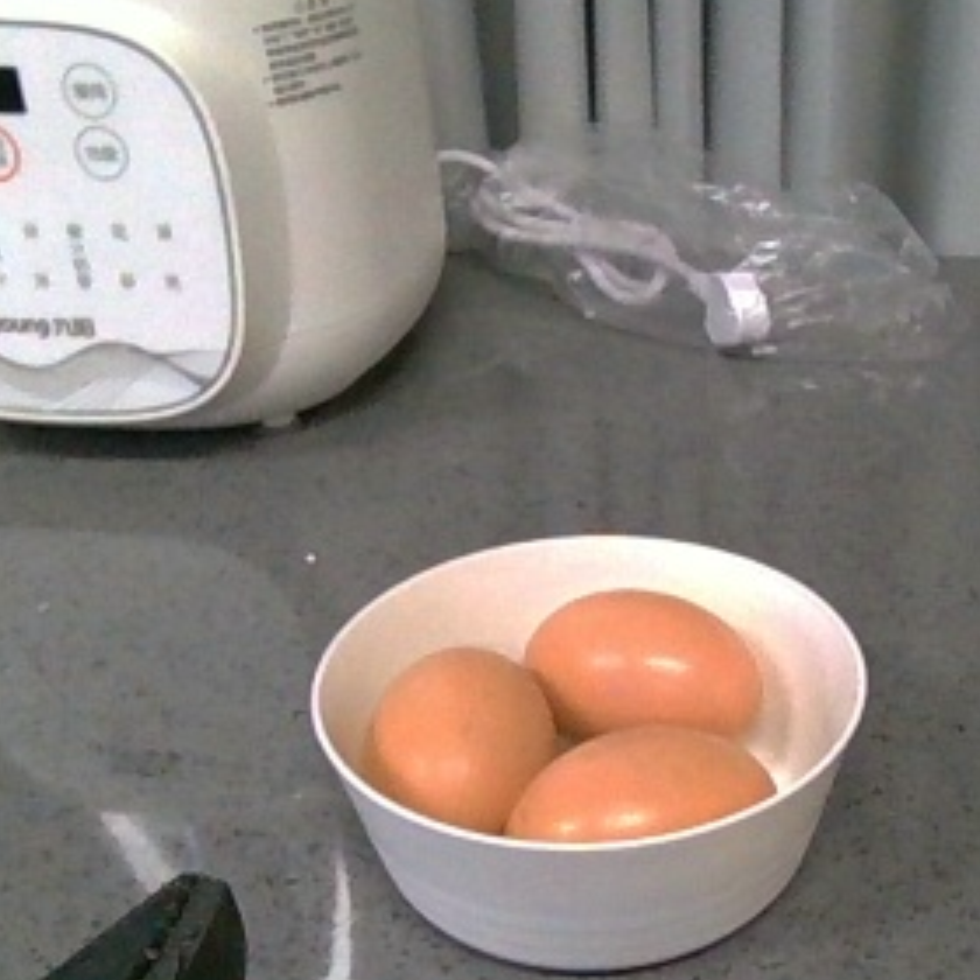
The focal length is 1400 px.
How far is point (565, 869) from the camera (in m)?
0.257
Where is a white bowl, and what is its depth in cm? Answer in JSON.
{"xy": [530, 901], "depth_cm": 26.6}
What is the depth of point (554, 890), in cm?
26.2
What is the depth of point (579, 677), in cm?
32.3
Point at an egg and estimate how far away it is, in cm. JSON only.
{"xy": [645, 778], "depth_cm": 27.7}
